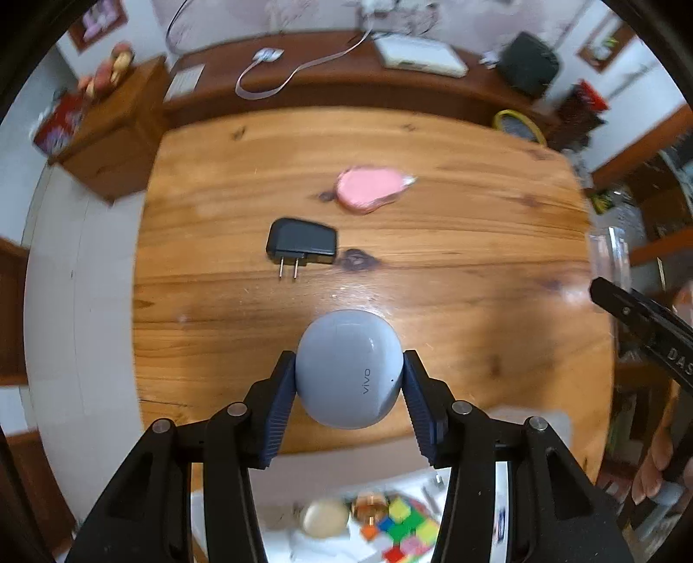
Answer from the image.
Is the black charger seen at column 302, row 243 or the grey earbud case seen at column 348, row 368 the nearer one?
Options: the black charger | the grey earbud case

the grey earbud case

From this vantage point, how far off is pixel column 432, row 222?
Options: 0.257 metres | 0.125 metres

0.257 metres

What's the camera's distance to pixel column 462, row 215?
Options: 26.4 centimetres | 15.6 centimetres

26.4 centimetres

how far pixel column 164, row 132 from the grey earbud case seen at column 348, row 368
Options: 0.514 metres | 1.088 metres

1.088 metres

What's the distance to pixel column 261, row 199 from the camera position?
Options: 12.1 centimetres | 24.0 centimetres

24.0 centimetres

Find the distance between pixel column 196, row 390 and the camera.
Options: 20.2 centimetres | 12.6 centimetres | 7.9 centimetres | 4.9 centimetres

20.2 centimetres

